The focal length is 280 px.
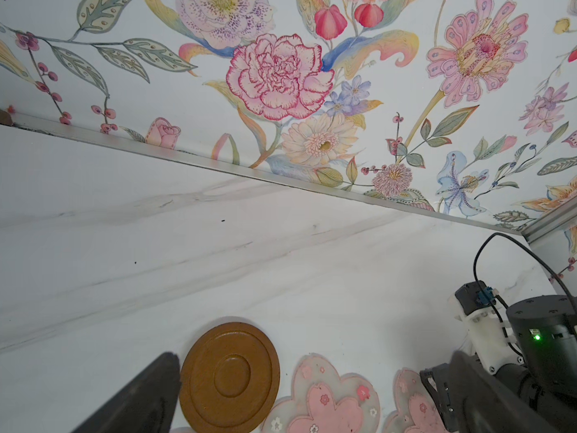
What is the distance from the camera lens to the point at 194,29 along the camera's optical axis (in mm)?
378

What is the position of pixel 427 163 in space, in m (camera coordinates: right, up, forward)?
(0.295, 0.105, 0.556)

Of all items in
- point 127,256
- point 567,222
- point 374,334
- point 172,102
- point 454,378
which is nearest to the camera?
point 454,378

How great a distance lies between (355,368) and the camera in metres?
0.371

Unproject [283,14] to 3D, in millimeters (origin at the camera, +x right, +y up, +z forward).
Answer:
(-5, 249, 363)

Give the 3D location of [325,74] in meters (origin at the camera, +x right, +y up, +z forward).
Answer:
(0.058, 0.205, 0.421)

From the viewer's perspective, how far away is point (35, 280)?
0.332 meters

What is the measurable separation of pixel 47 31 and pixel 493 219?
93.8 centimetres

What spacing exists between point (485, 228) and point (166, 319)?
73.0 centimetres

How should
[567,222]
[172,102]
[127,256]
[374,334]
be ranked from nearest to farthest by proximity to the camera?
[127,256], [374,334], [172,102], [567,222]

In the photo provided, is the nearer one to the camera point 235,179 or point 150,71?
point 150,71

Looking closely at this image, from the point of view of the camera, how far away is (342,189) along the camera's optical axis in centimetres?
59.5

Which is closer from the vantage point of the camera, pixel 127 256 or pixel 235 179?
pixel 127 256

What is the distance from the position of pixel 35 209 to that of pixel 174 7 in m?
0.293

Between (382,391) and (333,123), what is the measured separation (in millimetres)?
395

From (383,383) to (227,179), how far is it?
1.242 feet

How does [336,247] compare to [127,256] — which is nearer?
[127,256]

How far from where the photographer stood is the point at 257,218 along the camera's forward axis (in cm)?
46.3

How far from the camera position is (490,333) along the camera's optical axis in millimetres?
303

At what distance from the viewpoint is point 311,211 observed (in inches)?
19.89

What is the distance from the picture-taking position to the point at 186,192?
1.481ft

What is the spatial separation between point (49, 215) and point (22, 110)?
0.687 feet

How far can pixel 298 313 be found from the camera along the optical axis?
392mm
